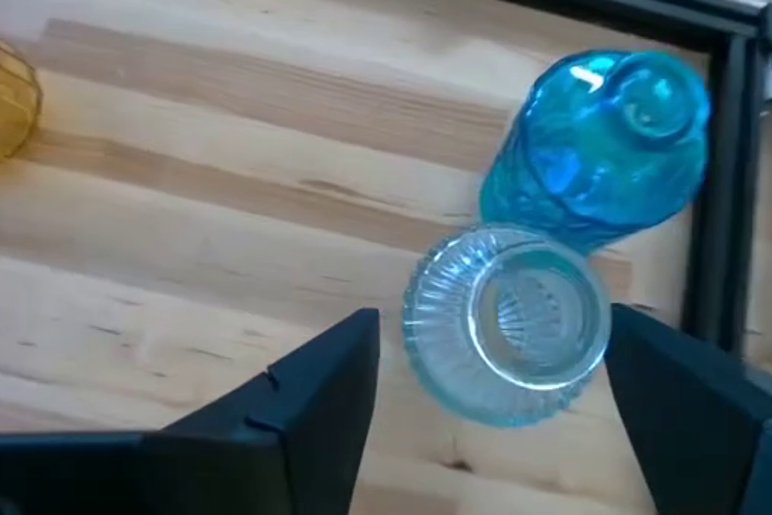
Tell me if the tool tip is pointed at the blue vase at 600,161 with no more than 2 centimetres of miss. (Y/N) N.
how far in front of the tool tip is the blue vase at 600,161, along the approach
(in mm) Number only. 55
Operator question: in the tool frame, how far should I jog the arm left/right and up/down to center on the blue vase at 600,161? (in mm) right by 37, then up by 26
